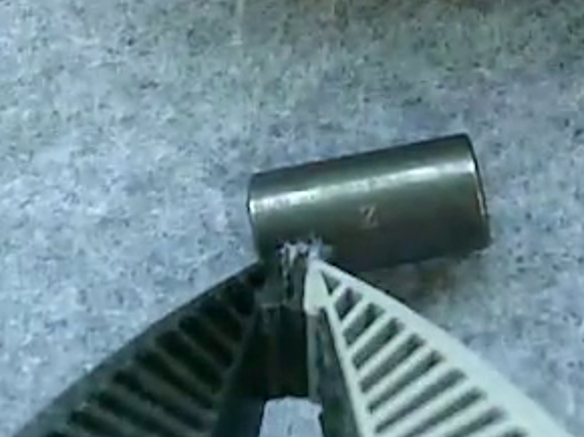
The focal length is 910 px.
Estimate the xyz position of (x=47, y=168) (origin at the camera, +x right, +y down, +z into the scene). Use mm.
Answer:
(-41, -9, 154)

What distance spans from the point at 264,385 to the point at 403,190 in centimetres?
3.4

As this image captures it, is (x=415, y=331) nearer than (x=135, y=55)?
Yes

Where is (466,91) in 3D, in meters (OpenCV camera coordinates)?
(0.028, -0.021, 0.146)

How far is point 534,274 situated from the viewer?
14.0cm

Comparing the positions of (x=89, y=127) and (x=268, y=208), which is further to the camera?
(x=89, y=127)

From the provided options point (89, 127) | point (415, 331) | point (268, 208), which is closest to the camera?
point (415, 331)

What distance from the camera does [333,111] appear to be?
149mm

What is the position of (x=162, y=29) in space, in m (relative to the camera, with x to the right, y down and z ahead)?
(-0.022, -0.033, 0.155)

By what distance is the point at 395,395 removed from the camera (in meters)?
0.098

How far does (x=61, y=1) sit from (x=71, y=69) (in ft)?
0.043

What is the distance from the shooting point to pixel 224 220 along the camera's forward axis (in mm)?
148

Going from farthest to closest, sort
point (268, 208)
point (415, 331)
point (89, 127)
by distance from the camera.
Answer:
point (89, 127) > point (268, 208) > point (415, 331)

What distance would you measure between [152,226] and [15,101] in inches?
1.31

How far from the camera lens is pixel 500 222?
142 mm

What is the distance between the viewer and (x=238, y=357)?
108 millimetres

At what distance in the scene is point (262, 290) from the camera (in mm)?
122

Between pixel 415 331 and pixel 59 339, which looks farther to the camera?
pixel 59 339

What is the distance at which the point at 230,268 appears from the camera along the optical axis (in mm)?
147

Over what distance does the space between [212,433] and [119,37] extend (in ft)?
0.274

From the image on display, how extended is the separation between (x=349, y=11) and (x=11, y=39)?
0.059 metres

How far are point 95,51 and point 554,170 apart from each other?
8.0 centimetres

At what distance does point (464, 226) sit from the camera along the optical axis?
0.430ft
